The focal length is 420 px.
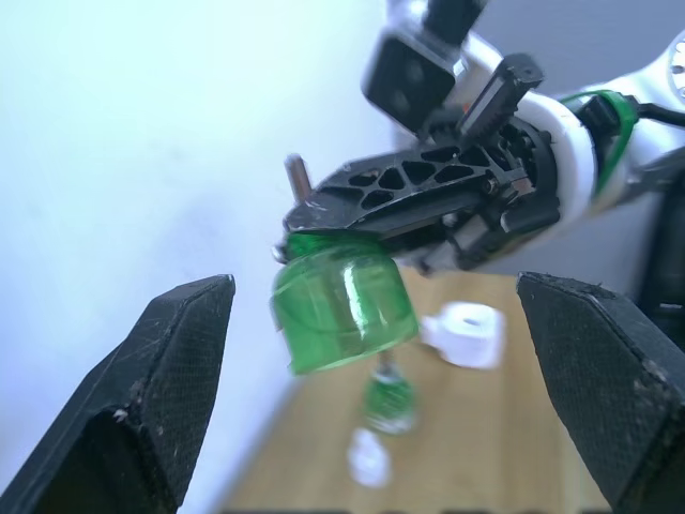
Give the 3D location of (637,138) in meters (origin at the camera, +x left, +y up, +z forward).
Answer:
(-0.127, 0.047, 0.177)

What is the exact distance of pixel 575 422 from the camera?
75 mm

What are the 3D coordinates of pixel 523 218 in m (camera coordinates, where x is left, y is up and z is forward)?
(-0.065, 0.011, 0.147)

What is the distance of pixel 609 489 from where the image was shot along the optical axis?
0.219ft

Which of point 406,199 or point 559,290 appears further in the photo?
point 406,199

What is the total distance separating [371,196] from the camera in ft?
0.406

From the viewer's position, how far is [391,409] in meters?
0.375

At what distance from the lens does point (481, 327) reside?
17.15 inches

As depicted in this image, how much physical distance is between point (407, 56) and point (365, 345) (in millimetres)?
124

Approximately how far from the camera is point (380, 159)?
0.134m

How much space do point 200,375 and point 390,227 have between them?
0.222 ft

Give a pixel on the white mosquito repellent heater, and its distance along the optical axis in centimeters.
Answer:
(466, 333), 42.6 centimeters

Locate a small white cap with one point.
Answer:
(367, 458)

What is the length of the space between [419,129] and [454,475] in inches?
10.82

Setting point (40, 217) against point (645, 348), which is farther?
point (40, 217)

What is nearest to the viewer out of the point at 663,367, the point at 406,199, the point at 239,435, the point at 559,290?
the point at 663,367

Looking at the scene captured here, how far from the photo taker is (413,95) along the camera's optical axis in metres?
0.182

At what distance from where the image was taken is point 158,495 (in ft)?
0.212

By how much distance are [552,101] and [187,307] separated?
15.8 centimetres
